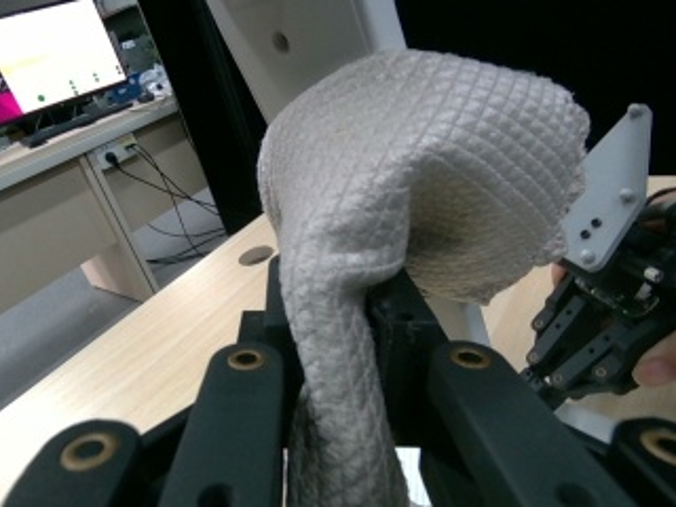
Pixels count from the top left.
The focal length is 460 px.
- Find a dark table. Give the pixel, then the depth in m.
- This photo doesn't show any dark table.
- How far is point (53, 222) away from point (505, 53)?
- Roughly 1.481 meters.
